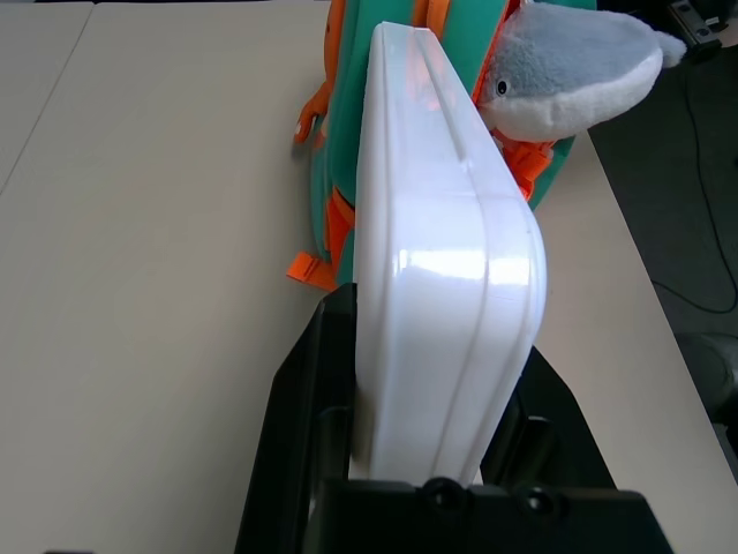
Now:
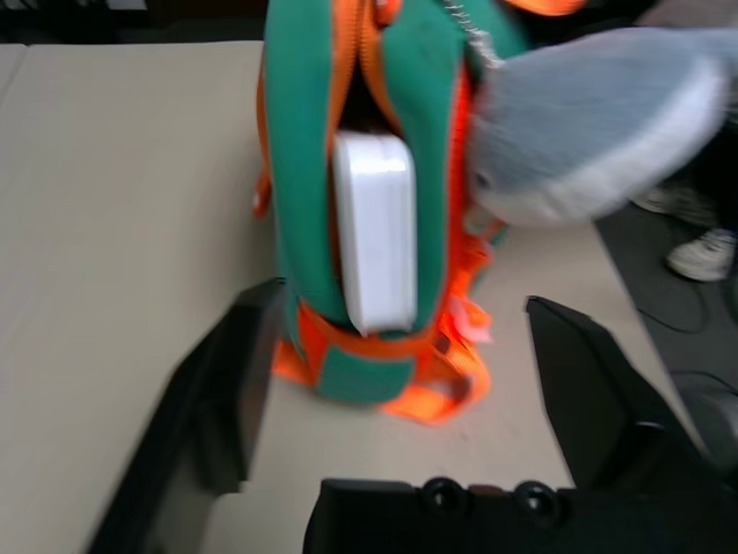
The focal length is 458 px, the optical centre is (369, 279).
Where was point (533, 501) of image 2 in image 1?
on the gripper
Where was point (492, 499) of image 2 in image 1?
on the gripper
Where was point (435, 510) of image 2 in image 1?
on the gripper
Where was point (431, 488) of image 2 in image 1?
on the gripper
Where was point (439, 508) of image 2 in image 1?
on the gripper
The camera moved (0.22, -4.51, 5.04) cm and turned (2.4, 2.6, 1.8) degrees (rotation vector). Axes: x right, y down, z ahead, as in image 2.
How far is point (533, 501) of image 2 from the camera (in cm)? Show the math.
Same point in image 1: it moves with the camera, so can't triangulate
Depth ≈ 6.4 cm
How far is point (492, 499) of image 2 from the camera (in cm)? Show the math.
Same point in image 1: it moves with the camera, so can't triangulate
Depth ≈ 6.2 cm
